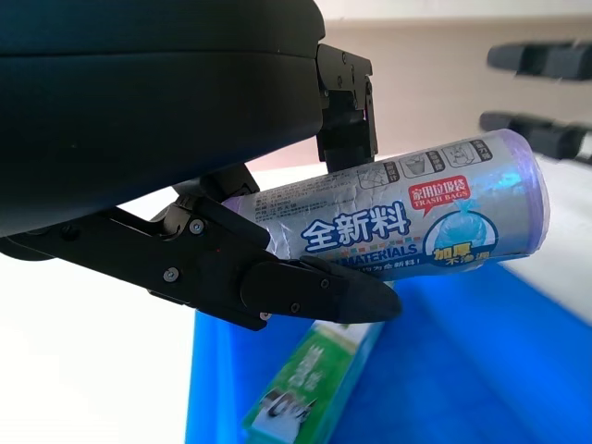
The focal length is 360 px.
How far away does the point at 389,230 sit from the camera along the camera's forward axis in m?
0.113
